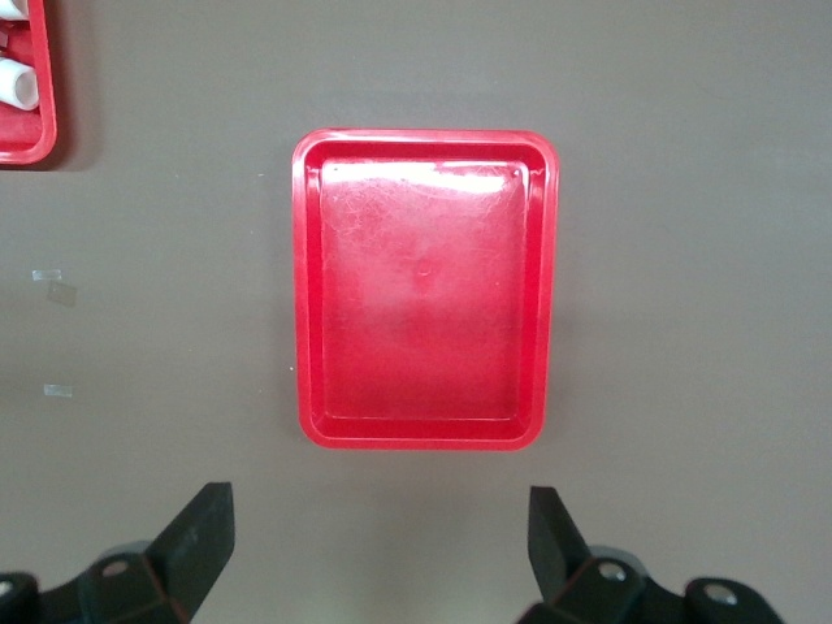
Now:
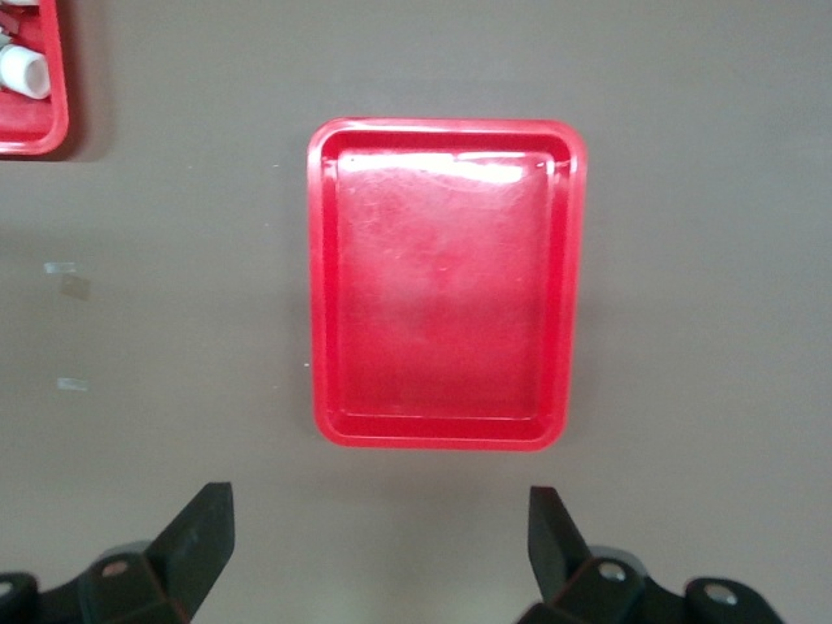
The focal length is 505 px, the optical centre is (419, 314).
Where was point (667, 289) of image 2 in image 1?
[639, 292]
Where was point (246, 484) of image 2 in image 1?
[232, 487]
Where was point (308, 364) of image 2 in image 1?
[293, 368]
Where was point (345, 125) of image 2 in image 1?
[328, 135]
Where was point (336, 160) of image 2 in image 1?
[319, 169]
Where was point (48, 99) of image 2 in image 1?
[37, 110]
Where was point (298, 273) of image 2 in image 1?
[283, 279]
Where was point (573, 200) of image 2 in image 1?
[548, 208]
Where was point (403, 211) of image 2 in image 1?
[385, 218]
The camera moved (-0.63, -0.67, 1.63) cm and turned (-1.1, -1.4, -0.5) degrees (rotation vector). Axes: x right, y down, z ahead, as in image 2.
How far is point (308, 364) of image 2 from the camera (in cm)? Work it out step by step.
Same point in image 1: (293, 368)
Lens distortion: small
Corrected for the turn = (293, 368) rotated by (1.1, 1.4, 0.5) degrees = (306, 357)
Disparity in y = 357 - 364 = -7 px, too small to triangulate
Depth by eye: about 55.2 cm
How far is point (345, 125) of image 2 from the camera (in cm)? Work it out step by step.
Same point in image 1: (328, 135)
Lens distortion: small
Corrected for the turn = (328, 135) rotated by (1.1, 1.4, 0.5) degrees = (342, 124)
Disparity in x = 342 - 345 = -3 px, too small to triangulate
Depth by eye: about 47.3 cm
